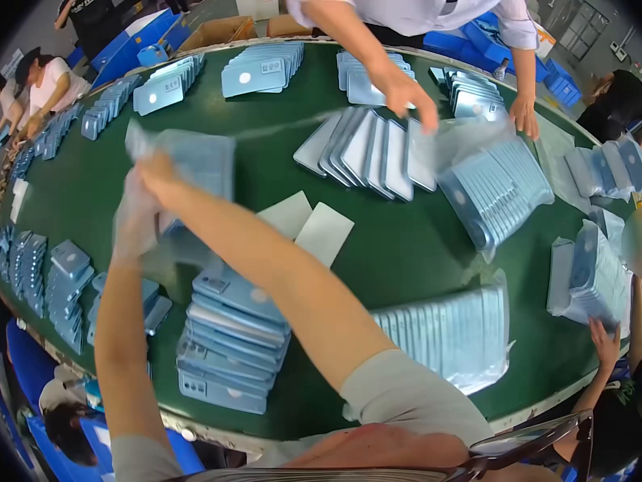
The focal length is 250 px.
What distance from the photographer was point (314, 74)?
1.775ft

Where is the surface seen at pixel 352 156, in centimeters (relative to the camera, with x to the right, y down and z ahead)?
(5.3, -14.3, 39.9)

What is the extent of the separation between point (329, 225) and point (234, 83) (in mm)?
439

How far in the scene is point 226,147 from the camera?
410 mm

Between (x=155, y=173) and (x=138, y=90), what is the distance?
498mm

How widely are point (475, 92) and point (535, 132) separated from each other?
186 millimetres

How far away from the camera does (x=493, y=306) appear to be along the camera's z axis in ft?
1.048

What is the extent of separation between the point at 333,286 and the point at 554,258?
1.928 feet

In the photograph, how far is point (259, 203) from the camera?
46.4cm

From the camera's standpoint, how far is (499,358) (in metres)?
0.289

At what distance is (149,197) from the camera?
302 mm

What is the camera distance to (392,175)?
0.416 meters

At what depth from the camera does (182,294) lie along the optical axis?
1.356ft

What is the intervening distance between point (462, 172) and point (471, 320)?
255 mm

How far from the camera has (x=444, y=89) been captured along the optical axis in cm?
54.7

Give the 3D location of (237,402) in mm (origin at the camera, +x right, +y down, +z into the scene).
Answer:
(-142, 269, 331)

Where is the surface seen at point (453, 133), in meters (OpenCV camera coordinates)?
(0.264, -0.217, 0.411)
